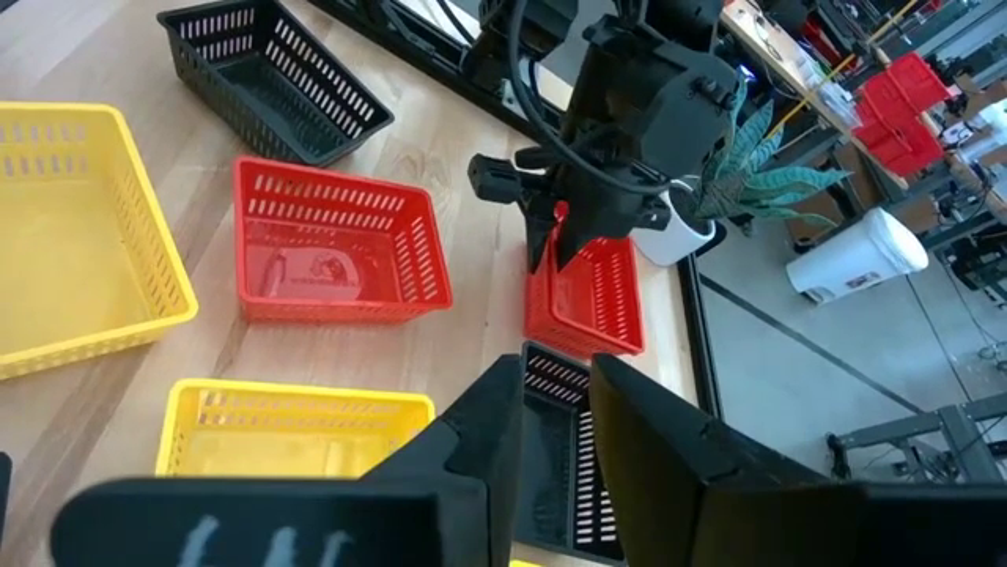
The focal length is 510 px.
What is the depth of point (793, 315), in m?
2.85
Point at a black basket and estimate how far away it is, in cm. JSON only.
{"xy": [254, 63], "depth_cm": 46.2}
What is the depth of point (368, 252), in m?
0.43
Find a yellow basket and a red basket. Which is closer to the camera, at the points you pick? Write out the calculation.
Yellow basket: pixel (96, 290), depth ≈ 30.8 cm
Red basket: pixel (340, 257), depth ≈ 41.6 cm
Comparison: 30.8 < 41.6
Answer: yellow basket
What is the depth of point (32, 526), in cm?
24.7
